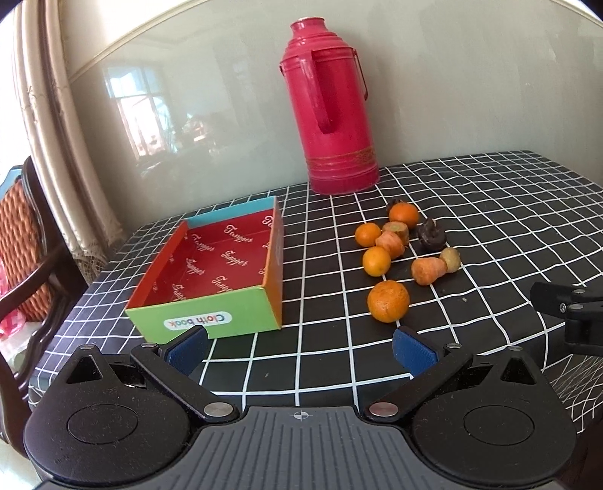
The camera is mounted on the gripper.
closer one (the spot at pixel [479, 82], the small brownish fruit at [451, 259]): the small brownish fruit at [451, 259]
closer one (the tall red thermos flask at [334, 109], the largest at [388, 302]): the largest
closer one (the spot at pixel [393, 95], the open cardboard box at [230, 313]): the open cardboard box at [230, 313]
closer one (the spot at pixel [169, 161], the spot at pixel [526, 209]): the spot at pixel [526, 209]
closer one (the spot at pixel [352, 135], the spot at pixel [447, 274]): the spot at pixel [447, 274]
